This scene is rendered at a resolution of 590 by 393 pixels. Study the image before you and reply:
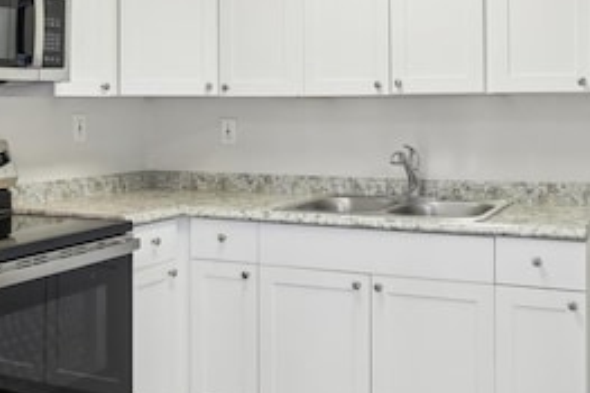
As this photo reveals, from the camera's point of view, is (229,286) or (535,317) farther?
(229,286)

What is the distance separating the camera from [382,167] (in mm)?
3616

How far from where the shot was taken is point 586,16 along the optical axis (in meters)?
2.89

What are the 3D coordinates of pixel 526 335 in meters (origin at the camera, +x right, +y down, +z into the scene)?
(0.79, 0.47, 2.75)

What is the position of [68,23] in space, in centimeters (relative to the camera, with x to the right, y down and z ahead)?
(-87, -67, 317)

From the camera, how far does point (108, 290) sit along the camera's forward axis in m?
2.95

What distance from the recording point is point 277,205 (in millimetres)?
3398

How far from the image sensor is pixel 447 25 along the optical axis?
10.3 ft

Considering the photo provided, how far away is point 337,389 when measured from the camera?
123 inches

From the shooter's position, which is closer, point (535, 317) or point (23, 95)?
point (535, 317)

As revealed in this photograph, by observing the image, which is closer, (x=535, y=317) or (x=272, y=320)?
(x=535, y=317)

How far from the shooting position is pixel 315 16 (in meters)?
3.42

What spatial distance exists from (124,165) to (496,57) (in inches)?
75.1

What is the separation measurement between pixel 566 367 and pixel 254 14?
6.41 ft

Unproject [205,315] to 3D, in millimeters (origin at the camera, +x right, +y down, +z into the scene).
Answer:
(-351, 468, 3368)

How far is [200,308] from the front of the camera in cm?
337

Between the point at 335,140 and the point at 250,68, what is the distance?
511 millimetres

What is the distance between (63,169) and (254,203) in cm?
87

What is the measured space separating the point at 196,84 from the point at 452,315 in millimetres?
1548

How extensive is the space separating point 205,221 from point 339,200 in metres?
0.63

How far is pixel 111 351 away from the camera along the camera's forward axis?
299 centimetres
